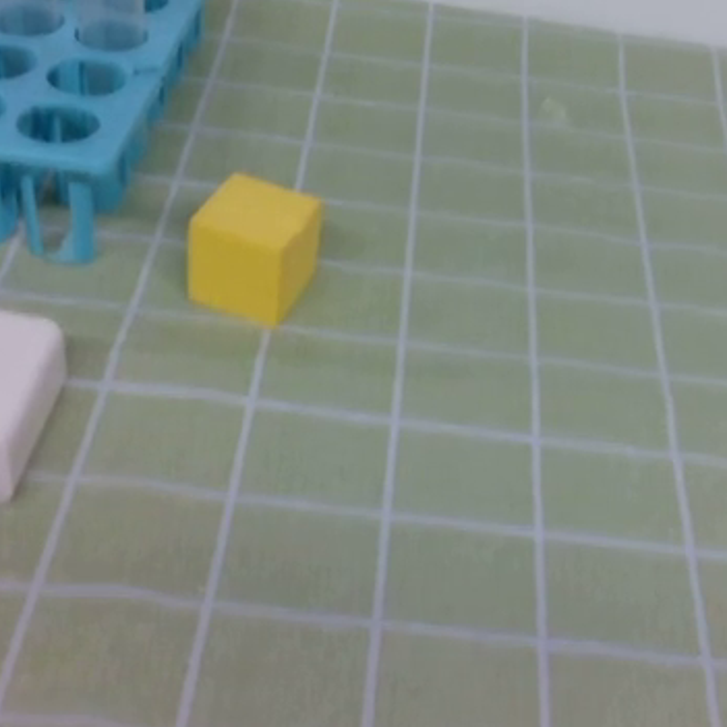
For a two-finger grasp, how wide is the yellow cube?
about 5 cm
